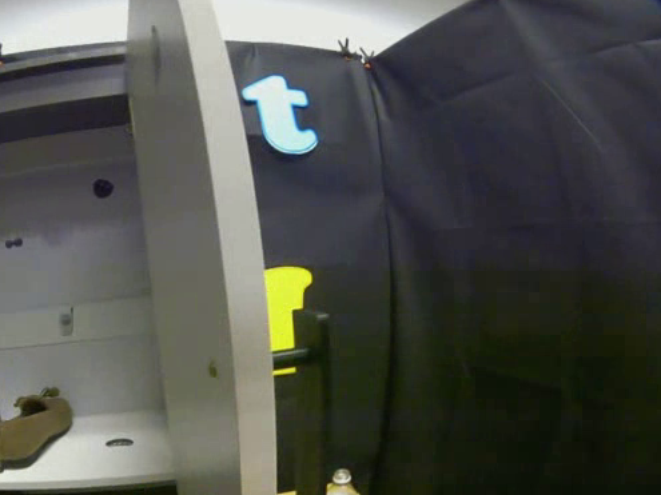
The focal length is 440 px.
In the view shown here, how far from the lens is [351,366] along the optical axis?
3.732 feet

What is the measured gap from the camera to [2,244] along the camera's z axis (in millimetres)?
621

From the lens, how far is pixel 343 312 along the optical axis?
1.13 m

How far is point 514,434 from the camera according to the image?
82.0 cm

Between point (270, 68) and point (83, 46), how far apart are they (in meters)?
0.49

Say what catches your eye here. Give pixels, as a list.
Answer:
- open grey cabinet door (199, 223)

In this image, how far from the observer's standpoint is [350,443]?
1136 millimetres

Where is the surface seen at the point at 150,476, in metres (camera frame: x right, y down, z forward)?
(-0.206, 0.329, 0.440)

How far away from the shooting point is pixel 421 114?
3.521 ft

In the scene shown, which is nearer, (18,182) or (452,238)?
(18,182)

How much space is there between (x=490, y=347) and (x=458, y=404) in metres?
0.19

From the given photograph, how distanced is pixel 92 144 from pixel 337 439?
1.04 metres

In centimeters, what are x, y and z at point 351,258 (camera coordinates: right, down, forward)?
(5.7, 3.0, 115.0)

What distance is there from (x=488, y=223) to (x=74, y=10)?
3.876 feet

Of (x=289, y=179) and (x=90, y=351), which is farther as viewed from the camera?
(x=289, y=179)

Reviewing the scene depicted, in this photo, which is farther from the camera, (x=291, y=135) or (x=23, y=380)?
(x=291, y=135)

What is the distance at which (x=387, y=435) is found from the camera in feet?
3.83

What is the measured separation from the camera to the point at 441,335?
41.00 inches
